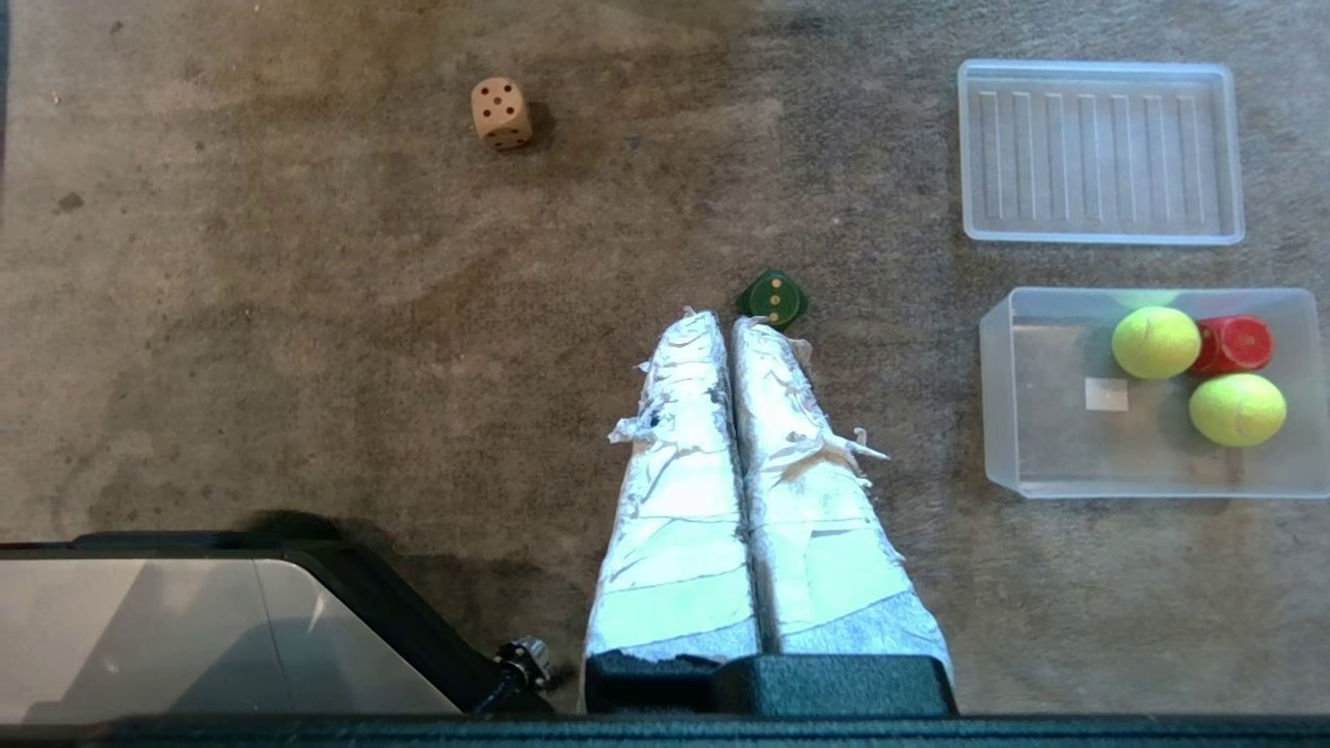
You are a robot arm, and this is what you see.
Operator: More than 2 cm wide: is that true of the beige die at 502,112?
Robot: yes
Operator: how far away is the beige die at 502,112 from the camera in this shot
Measure in centimetres. Just the number.
Robot: 62.8
Operator: What's the camera depth reading for the dark green die at 774,299, in centimetres? Just the number.
Robot: 60.5
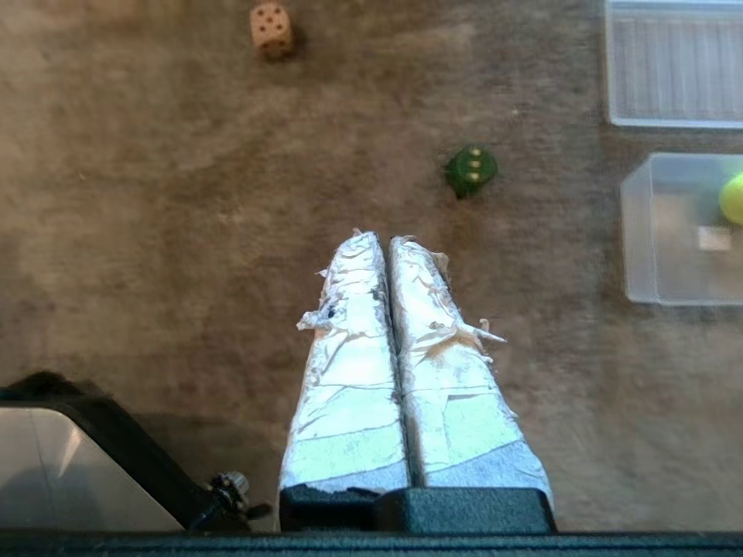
Operator: More than 3 cm wide: is that true of the dark green die at 470,170?
Robot: yes
Operator: how far away is the dark green die at 470,170 from the camera in this shot
Measure in centimetres. Just the number.
Robot: 61.1
Operator: What's the camera depth reading for the beige die at 271,30, in centimetres? Just the number.
Robot: 63.7
